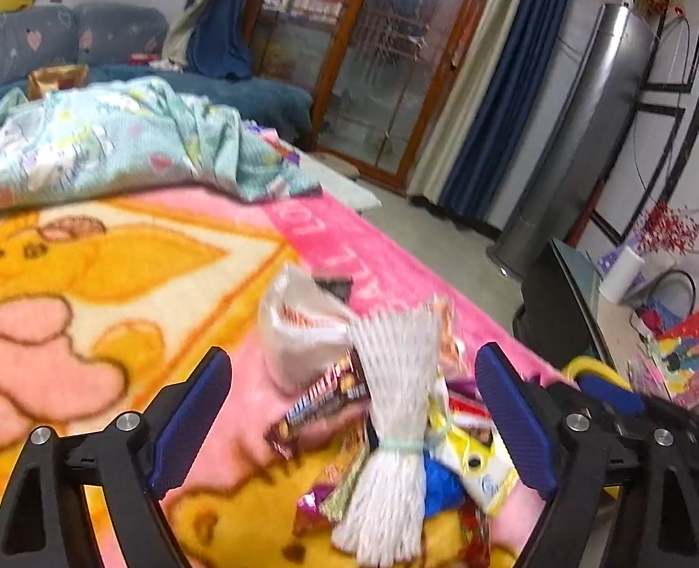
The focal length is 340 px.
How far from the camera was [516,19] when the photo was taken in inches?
54.16

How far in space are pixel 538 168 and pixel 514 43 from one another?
0.766 m

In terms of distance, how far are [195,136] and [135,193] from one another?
0.357 ft

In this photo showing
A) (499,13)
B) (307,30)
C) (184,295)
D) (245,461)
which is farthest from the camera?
(307,30)

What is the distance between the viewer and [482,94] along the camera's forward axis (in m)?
1.668

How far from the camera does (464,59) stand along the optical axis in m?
1.624

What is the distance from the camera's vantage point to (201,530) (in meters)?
0.134

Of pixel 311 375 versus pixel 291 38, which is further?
pixel 291 38

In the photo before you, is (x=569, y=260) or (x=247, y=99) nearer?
(x=569, y=260)

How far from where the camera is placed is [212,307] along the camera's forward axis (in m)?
0.267

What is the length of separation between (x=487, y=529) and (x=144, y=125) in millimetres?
536

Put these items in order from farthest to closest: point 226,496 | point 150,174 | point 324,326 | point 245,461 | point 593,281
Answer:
point 593,281 > point 150,174 > point 324,326 > point 245,461 > point 226,496

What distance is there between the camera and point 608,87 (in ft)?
3.932

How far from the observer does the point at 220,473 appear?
166mm

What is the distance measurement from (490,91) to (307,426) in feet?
6.776

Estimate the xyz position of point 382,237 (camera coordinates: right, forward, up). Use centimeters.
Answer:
(4.6, 46.5, 6.3)

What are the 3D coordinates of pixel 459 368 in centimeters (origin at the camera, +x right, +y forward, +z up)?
(8.2, 24.2, -6.4)

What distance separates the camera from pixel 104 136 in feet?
1.043

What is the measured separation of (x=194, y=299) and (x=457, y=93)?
1.999 metres

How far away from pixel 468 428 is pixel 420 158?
6.778ft

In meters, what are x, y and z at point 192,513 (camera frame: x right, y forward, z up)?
(-0.083, 0.140, -0.125)

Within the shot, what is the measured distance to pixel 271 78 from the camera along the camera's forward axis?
2306 mm
